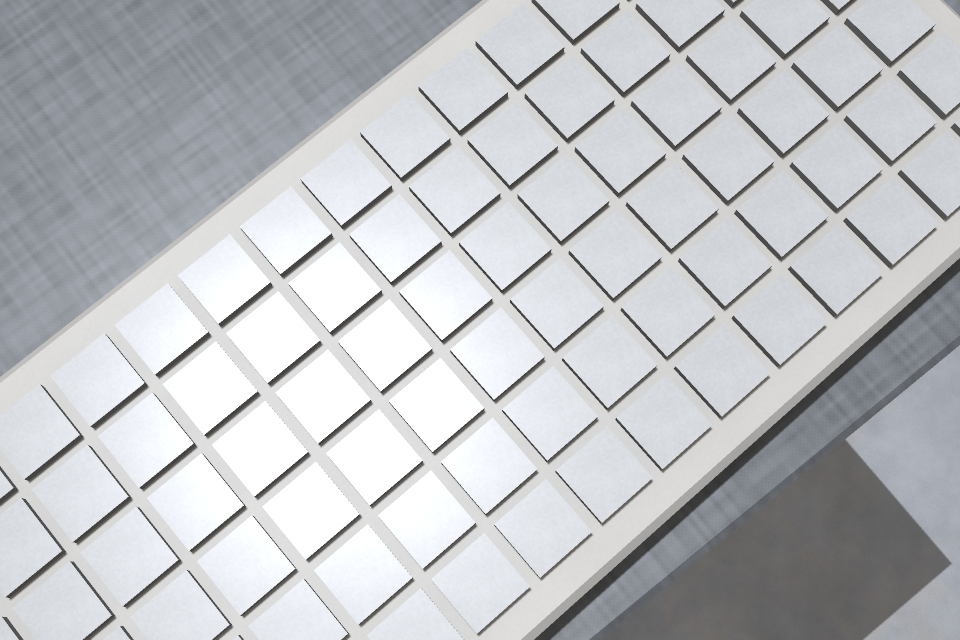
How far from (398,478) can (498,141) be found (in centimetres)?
8.7

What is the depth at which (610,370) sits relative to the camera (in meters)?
0.297

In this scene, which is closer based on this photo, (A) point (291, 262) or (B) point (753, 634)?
(A) point (291, 262)

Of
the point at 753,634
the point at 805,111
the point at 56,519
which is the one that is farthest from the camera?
the point at 753,634

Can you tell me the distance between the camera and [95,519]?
28.8 centimetres

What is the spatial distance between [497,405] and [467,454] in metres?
0.014

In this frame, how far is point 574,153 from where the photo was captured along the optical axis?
313 mm

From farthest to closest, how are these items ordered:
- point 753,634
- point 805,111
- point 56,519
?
point 753,634
point 805,111
point 56,519

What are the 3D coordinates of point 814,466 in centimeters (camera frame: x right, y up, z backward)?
(24.8, -10.9, -92.7)

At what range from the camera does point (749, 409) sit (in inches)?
11.72

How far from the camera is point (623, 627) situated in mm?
899

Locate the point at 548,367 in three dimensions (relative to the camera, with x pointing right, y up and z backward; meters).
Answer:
(0.016, -0.011, -0.300)

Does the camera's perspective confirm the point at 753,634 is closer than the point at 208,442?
No

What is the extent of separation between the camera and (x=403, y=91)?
0.318 m

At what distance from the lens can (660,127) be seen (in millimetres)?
312

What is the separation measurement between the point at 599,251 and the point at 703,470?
58mm

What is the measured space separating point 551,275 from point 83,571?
129mm

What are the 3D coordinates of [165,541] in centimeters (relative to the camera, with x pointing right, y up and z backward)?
(-7.3, -5.1, -28.9)

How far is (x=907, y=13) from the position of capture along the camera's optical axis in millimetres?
320

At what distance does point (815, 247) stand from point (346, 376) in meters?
0.118

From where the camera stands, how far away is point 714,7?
1.050ft
